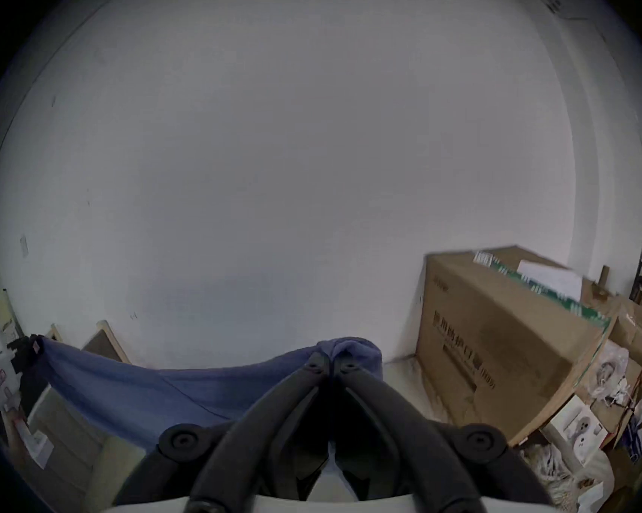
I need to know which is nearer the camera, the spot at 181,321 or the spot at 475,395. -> The spot at 475,395
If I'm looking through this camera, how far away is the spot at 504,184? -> 62.5 centimeters
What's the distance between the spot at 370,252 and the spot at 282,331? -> 43.1 centimeters
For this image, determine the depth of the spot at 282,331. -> 75.3 centimeters
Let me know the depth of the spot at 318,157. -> 58.3 centimeters
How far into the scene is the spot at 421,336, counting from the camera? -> 79.9 centimeters
